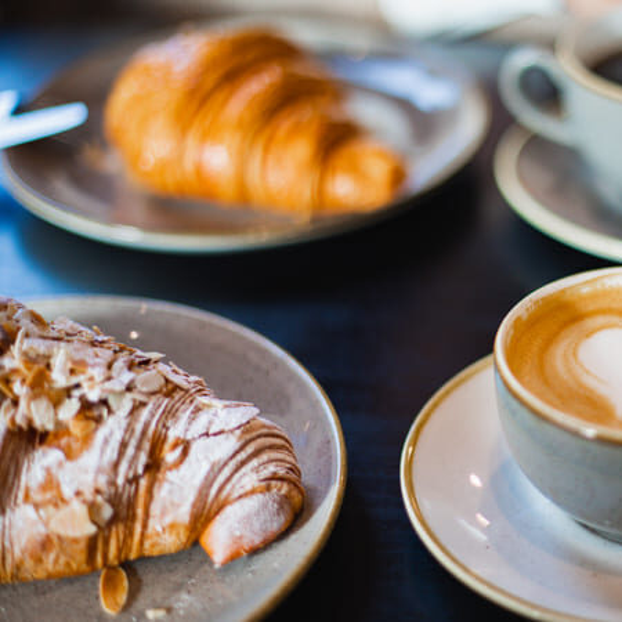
### How wide does the hand have to open to take the plain croissant at 245,126? Use centimetres.
~7.6 centimeters

### From where this photo was taken, how far away is the plain croissant at 245,126? Use centimetres.
~65.0 centimeters

